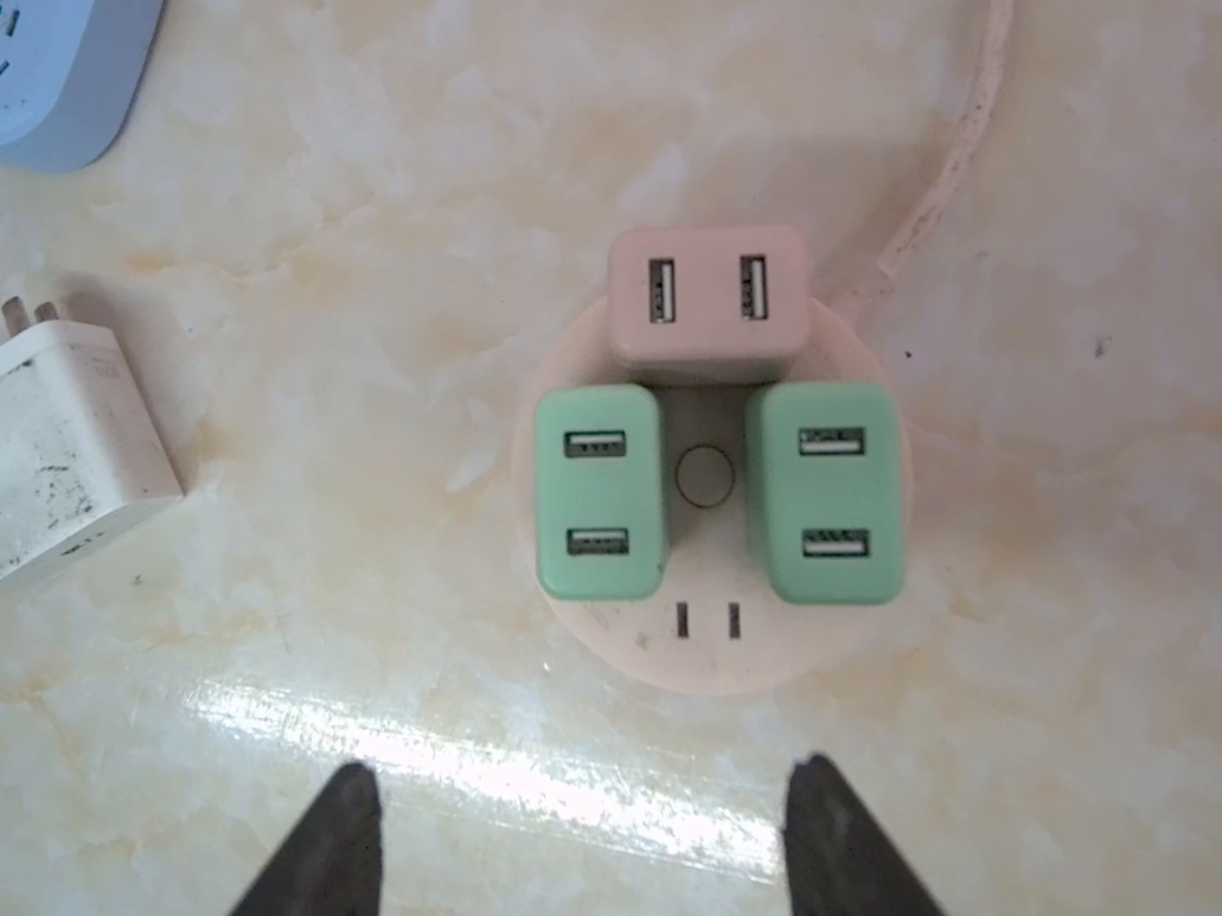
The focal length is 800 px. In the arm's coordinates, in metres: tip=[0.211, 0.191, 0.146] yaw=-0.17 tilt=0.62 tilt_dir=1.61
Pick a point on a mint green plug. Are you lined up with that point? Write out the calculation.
Mint green plug: at (597, 488)
Spot straight below the gripper: (639, 636)
Error right in the image ≈ -0.005 m
Error up in the image ≈ 0.035 m
Image right, in the arm's axes = (cos(yaw), sin(yaw)) = (cos(-0.17), sin(-0.17)) = (0.986, -0.169)
Image up, in the arm's axes = (-sin(yaw), cos(yaw)) = (0.169, 0.986)
Move = error right · image right + error up · image up = -0.005 · (0.986, -0.169) + 0.035 · (0.169, 0.986) = (0.001, 0.035) m
Goal = tip + move = (0.211, 0.191) + (0.001, 0.035) = (0.212, 0.226) m
Distance to move = √(0.001² + 0.035²) = 0.035 m
Lined up (within 0.02 m)? 0.035 ≥ 0.02, so no
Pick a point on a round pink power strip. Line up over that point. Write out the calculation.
Round pink power strip: at (699, 659)
Spot straight below the gripper: (639, 636)
Error right in the image ≈ 0.015 m
Error up in the image ≈ -0.005 m
Image right, in the arm's axes = (cos(yaw), sin(yaw)) = (cos(-0.17), sin(-0.17)) = (0.986, -0.169)
Image up, in the arm's axes = (-sin(yaw), cos(yaw)) = (0.169, 0.986)
Move = error right · image right + error up · image up = 0.015 · (0.986, -0.169) + (-0.005) · (0.169, 0.986) = (0.014, -0.007) m
Goal = tip + move = (0.211, 0.191) + (0.014, -0.007) = (0.225, 0.184) m
Distance to move = √(0.014² + (-0.007)²) = 0.016 m
Lined up to begin with (within 0.02 m)? 0.016 < 0.02, so yes
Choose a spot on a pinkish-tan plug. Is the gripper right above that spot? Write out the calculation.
Pinkish-tan plug: at (711, 292)
Spot straight below the gripper: (639, 636)
Error right in the image ≈ 0.018 m
Error up in the image ≈ 0.071 m
Image right, in the arm's axes = (cos(yaw), sin(yaw)) = (cos(-0.17), sin(-0.17)) = (0.986, -0.169)
Image up, in the arm's axes = (-sin(yaw), cos(yaw)) = (0.169, 0.986)
Move = error right · image right + error up · image up = 0.018 · (0.986, -0.169) + 0.071 · (0.169, 0.986) = (0.030, 0.067) m
Goal = tip + move = (0.211, 0.191) + (0.030, 0.067) = (0.241, 0.258) m
Distance to move = √(0.030² + 0.067²) = 0.073 m
Lined up (within 0.02 m)? 0.073 ≥ 0.02, so no
